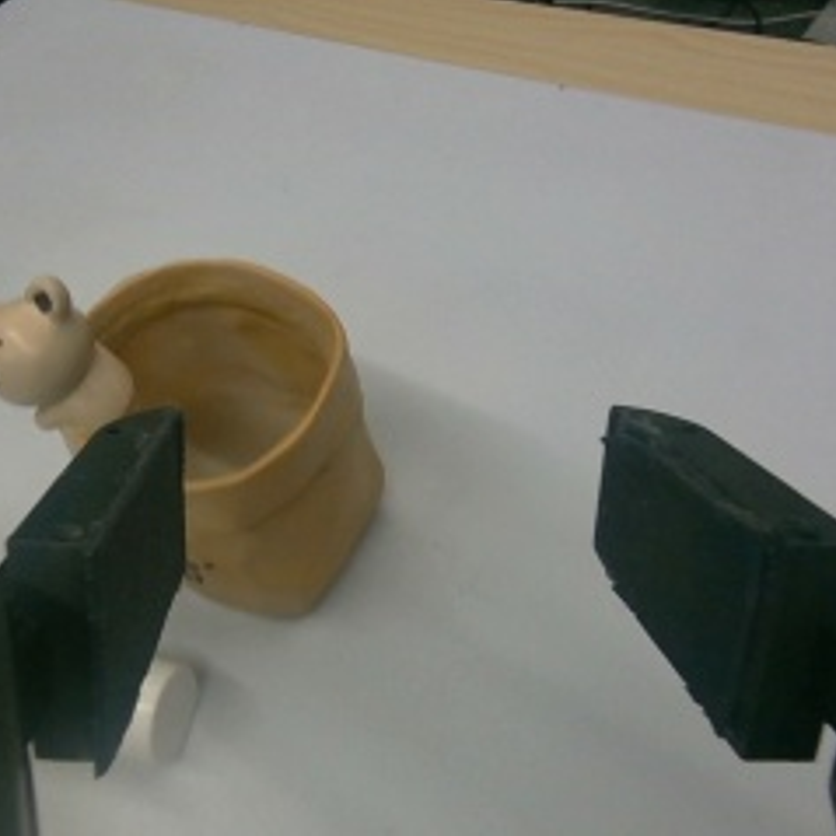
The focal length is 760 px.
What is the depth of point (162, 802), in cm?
19.8
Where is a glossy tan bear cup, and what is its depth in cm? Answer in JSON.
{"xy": [225, 337], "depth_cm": 22.2}
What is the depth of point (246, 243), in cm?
32.3
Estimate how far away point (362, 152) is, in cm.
34.4
